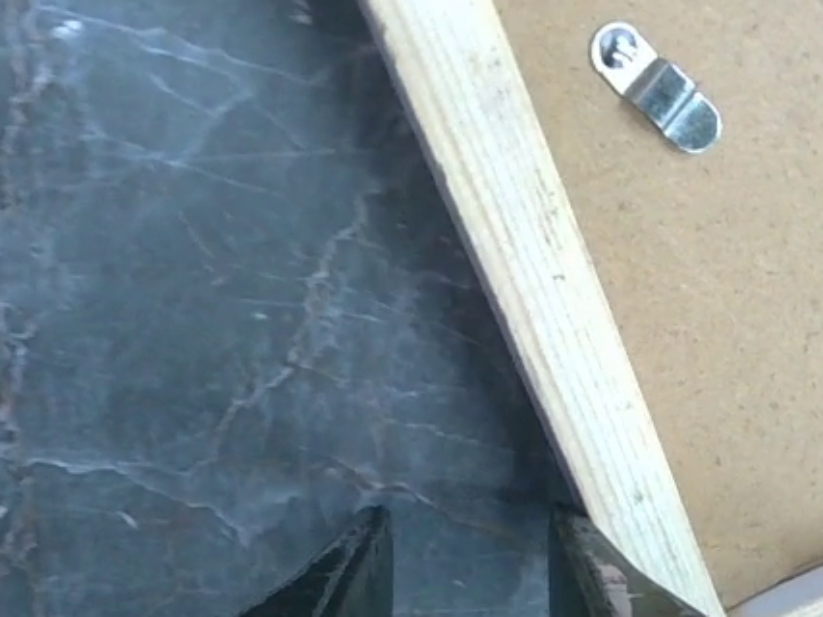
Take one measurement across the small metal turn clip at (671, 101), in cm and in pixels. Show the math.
Actual span ~ 2.5 cm
Opposite edges: (598, 33), (714, 141)
Span in the image = sqrt((714 - 598)**2 + (141 - 33)**2) = 158 px
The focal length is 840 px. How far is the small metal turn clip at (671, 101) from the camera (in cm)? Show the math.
Distance = focal length * actual span / span in the image = 840 * 2.5 / 158 = 13.3 cm
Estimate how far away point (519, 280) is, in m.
0.129
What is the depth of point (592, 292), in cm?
13.2
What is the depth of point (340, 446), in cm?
14.7
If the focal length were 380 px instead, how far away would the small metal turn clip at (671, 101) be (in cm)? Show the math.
Distance = focal length * actual span / span in the image = 380 * 2.5 / 158 = 6.0 cm
